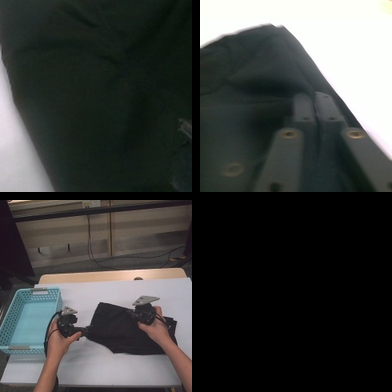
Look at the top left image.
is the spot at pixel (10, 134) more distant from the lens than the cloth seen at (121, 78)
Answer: no
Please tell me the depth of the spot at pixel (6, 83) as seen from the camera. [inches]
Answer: 6.9
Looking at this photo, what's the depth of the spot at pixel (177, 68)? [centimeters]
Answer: 21.6
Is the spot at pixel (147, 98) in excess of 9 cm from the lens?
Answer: yes
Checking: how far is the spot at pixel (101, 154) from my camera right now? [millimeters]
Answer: 164
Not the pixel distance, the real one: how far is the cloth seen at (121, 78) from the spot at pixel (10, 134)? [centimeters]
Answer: 8.2
